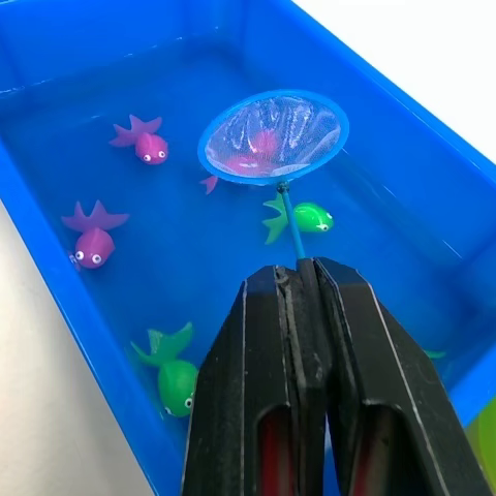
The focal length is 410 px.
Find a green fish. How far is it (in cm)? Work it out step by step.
Pixel: (177, 374)
Edges: (161, 332), (176, 416)
Apparent size = √((176 − 161)² + (416 − 332)²) = 85 px
Physical size ≈ 3.9 cm
Distance from the camera = focal length × physical size / apparent size = 410 × 3.9 / 85 = 18.8 cm
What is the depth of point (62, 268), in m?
0.138
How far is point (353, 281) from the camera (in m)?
0.076
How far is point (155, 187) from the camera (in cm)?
23.4
